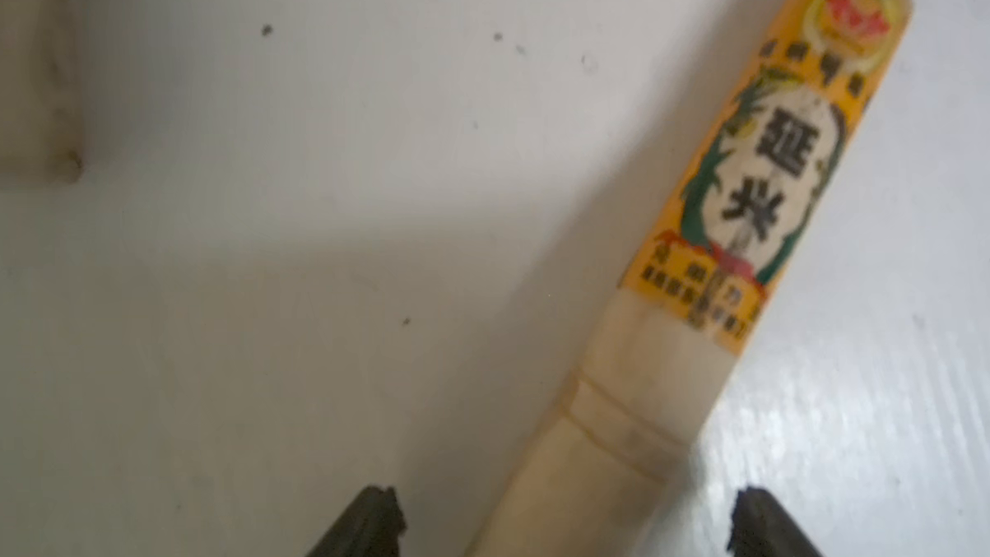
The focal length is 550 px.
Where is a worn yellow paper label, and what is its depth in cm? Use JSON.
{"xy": [709, 262], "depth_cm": 8.9}
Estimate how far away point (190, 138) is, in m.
0.094
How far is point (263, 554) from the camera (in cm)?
9.9
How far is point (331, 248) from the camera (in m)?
0.097
